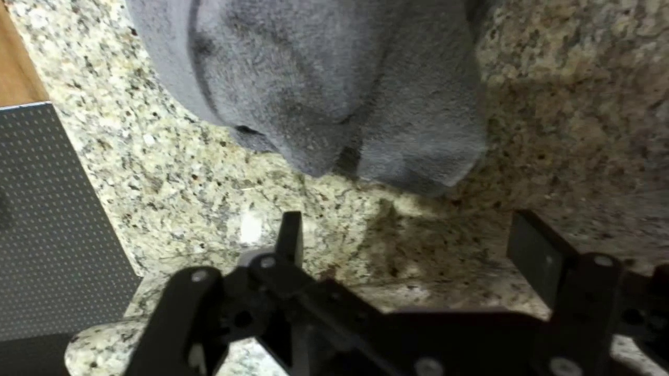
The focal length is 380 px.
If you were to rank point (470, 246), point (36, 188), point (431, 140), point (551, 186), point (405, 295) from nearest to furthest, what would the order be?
point (431, 140) → point (405, 295) → point (470, 246) → point (551, 186) → point (36, 188)

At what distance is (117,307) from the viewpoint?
5.019ft

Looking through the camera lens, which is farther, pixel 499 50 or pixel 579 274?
pixel 499 50

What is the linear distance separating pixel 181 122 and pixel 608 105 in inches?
14.09

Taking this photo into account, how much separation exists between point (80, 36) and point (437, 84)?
0.820 ft

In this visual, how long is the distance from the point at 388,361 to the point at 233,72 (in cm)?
17.1

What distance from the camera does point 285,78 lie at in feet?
0.65

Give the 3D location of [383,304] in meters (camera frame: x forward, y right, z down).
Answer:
(0.278, 0.034, 0.084)

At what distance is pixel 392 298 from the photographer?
0.918 feet

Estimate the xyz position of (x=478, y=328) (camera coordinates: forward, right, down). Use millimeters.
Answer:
(90, 33, 33)

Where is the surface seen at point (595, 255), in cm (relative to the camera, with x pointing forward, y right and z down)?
(12.1, 8.2, 2.1)

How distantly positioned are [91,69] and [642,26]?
42.0 centimetres

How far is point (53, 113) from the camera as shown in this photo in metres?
1.13

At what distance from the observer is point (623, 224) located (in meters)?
0.34

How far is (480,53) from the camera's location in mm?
298

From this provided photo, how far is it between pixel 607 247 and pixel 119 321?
1.296 feet

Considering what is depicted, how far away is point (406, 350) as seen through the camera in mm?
72

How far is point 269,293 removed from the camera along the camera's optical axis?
104mm

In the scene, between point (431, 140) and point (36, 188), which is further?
point (36, 188)

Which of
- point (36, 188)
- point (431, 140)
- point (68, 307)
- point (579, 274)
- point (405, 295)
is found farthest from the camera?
point (68, 307)

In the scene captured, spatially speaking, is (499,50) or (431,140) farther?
(499,50)

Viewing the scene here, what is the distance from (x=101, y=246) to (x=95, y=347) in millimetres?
1293

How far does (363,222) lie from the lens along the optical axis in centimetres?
36.9
